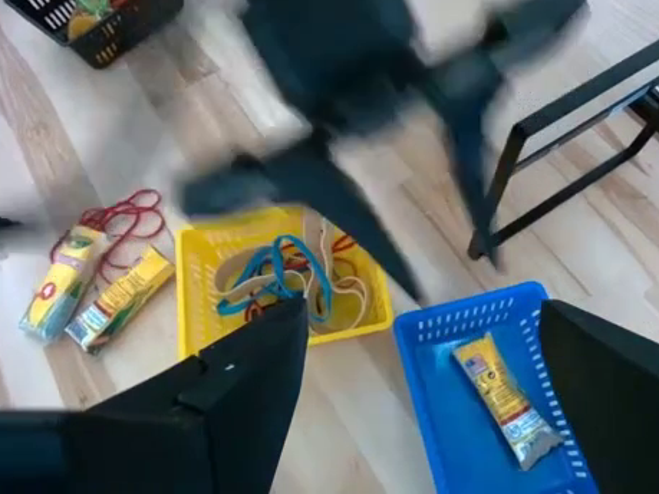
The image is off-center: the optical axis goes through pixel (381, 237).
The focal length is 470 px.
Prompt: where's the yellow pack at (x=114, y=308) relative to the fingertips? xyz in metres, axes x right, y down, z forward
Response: (-0.228, 0.039, 0.269)

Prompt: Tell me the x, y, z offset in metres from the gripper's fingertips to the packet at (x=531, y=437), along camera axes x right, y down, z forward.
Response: (0.096, 0.122, 0.217)

